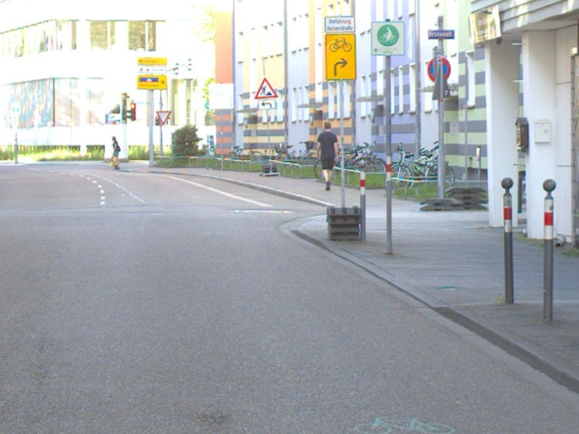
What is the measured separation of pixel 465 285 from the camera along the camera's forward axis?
2418cm

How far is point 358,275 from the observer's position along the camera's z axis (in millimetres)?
26061

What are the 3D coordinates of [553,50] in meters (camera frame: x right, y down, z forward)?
(3.73, -2.34, 33.31)

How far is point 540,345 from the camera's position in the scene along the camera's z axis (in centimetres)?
1695

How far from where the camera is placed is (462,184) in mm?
55721

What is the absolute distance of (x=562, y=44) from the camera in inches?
1311

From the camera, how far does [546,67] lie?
110 feet

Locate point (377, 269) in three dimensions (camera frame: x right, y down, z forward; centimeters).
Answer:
(102, 60, 2728)

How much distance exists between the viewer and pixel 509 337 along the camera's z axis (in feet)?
57.9

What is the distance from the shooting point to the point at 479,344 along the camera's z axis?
700 inches

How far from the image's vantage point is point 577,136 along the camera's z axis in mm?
33320
